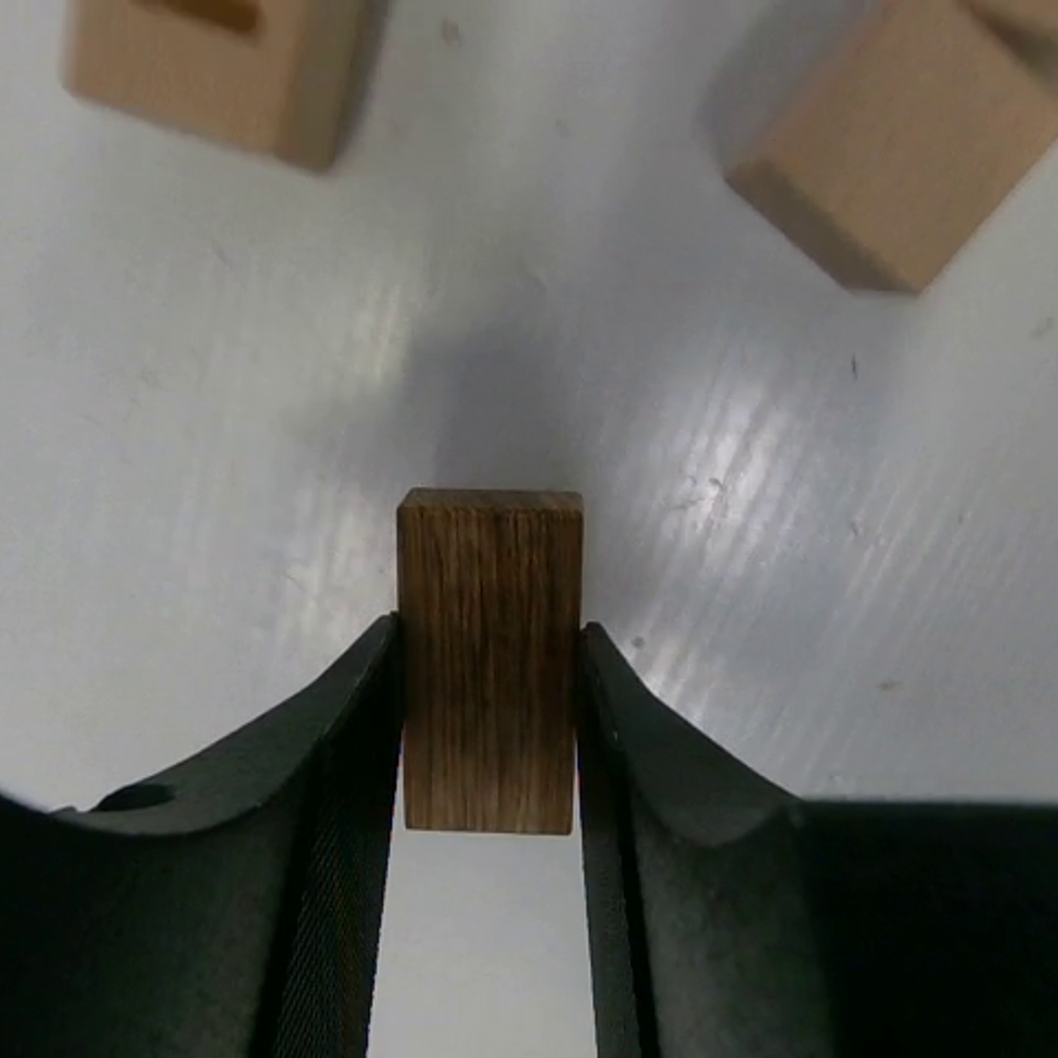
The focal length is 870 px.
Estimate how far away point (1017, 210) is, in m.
0.14
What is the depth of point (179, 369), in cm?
15.6
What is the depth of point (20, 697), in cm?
17.7
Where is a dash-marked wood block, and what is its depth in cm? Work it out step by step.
Position in the image: (252, 76)
Opposite edges: (69, 84), (351, 84)
Apparent size = 351 − 69 = 282 px
Physical size ≈ 3.9 cm
Distance from the camera = focal length × physical size / apparent size = 870 × 3.9 / 282 = 12.0 cm
